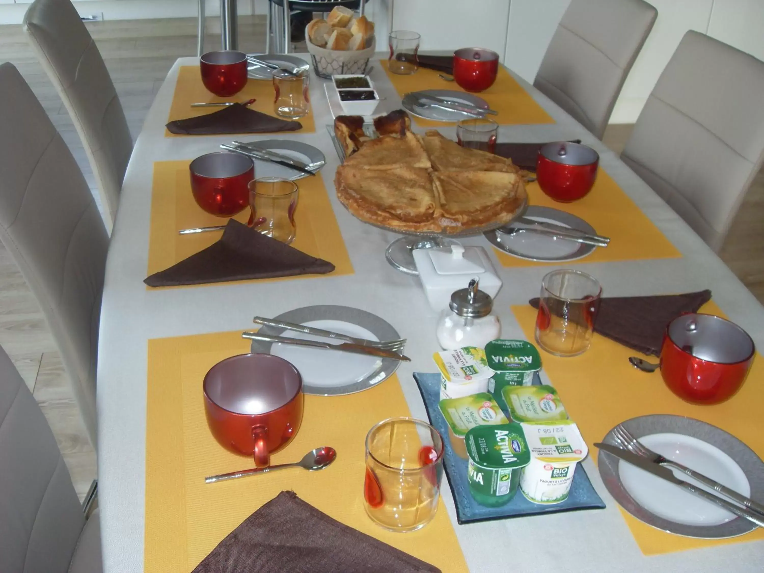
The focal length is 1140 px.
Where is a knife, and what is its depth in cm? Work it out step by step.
Location: (328, 346)
Edges: (241, 334), (409, 358)
Span in the image = sqrt((409 - 241)^2 + (358 - 334)^2) = 170 px
Real span ≈ 20.5 cm
Distance from the camera = focal length * real span / span in the image = 1140 * 20.5 / 170 = 137.5 cm
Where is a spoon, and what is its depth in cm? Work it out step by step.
Location: (306, 464)
Edges: (204, 480), (335, 454)
Span in the image = sqrt((335 - 204)^2 + (480 - 454)^2) = 134 px
Real span ≈ 14.5 cm
Distance from the camera = focal length * real span / span in the image = 1140 * 14.5 / 134 = 123.4 cm
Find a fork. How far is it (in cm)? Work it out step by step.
Location: (331, 335)
Edges: (252, 319), (402, 348)
Span in the image = sqrt((402 - 252)^2 + (348 - 319)^2) = 153 px
Real span ≈ 18.7 cm
Distance from the camera = focal length * real span / span in the image = 1140 * 18.7 / 153 = 139.3 cm
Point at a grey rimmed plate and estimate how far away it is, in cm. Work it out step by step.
Location: (332, 361)
Edges: (253, 340), (398, 363)
Span in the image = sqrt((398 - 253)^2 + (363 - 340)^2) = 147 px
Real span ≈ 17.8 cm
Distance from the camera = focal length * real span / span in the image = 1140 * 17.8 / 147 = 138.0 cm
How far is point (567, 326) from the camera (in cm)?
143.6
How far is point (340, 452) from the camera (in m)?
1.250
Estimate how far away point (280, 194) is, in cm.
164.9
